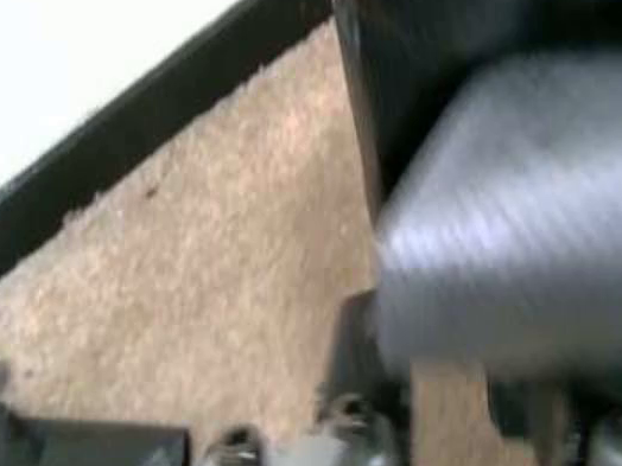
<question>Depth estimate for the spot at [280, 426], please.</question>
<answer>About 38.9 cm</answer>
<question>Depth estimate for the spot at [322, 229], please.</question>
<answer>About 43.7 cm</answer>
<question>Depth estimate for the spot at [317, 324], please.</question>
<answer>About 40.8 cm</answer>
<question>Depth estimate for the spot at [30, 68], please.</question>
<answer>About 46.8 cm</answer>
